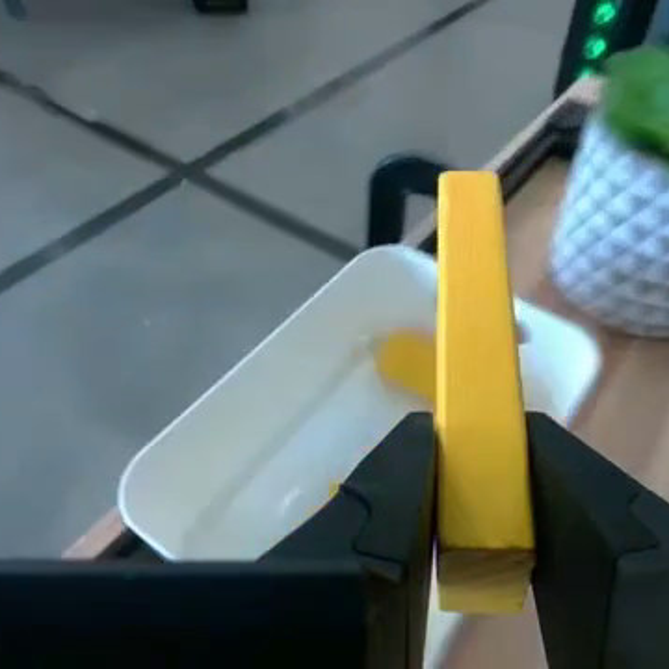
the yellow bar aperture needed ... 0.6 in
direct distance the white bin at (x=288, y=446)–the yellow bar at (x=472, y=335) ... 9.9 in
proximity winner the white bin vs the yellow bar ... the yellow bar
